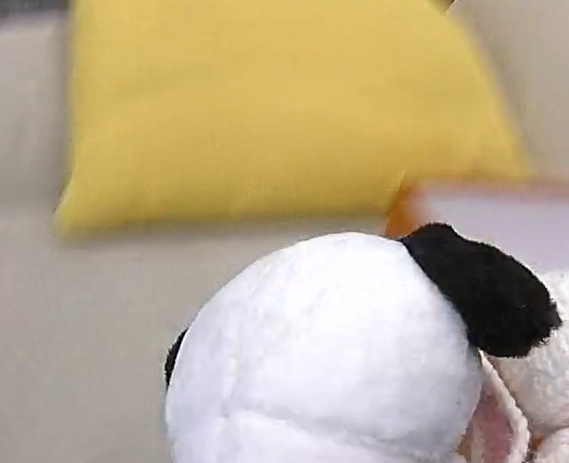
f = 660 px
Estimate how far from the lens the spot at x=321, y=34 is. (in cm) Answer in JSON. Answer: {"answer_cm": 57.4}
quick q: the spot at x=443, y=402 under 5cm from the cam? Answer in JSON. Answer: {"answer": false}
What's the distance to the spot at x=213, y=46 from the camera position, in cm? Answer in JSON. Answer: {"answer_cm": 55.3}
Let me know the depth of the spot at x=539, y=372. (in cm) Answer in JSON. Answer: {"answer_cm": 16.9}
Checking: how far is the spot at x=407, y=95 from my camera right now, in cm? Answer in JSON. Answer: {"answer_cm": 56.9}
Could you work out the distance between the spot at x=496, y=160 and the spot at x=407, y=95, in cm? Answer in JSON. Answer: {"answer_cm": 10.0}
